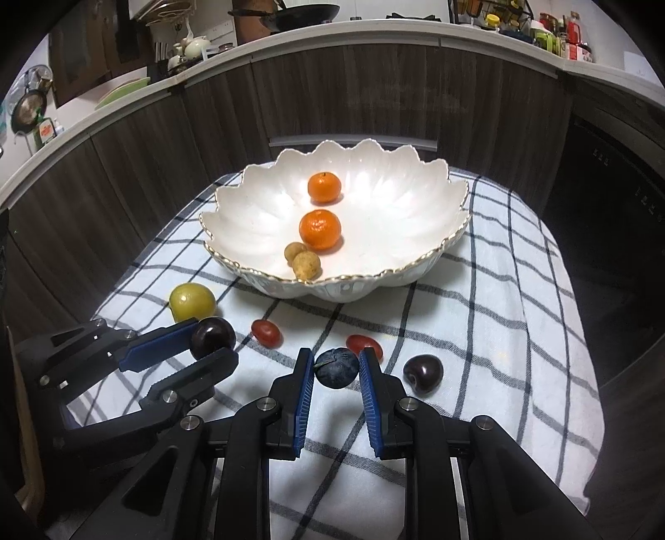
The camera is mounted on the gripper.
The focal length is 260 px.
### I'm checking: the blueberry at (336,368) further than 0.07 m from the camera?
Options: No | Yes
Yes

### Which has the larger depth value, the yellow-green fruit at (193,302) or the surface at (378,82)?
Options: the surface at (378,82) | the yellow-green fruit at (193,302)
the surface at (378,82)

### Tell me the distance between the surface at (187,293) and the yellow-green fruit at (193,302). (in m)
0.010 m

### In this image, is the surface at (130,304) over 0.2 m away from the camera?
Options: Yes | No
Yes

### Tell me how far into the scene the surface at (513,171) sits, measured from the camera.
Options: 0.599 m | 3.483 m | 1.077 m | 1.937 m
0.599 m

### Which has more distance from the camera: the surface at (497,148) or the surface at (187,293)?
Options: the surface at (187,293) | the surface at (497,148)
the surface at (497,148)

### Say which is nearer to the lens: the surface at (384,264) or the surface at (509,201).
Options: the surface at (509,201) | the surface at (384,264)
the surface at (384,264)

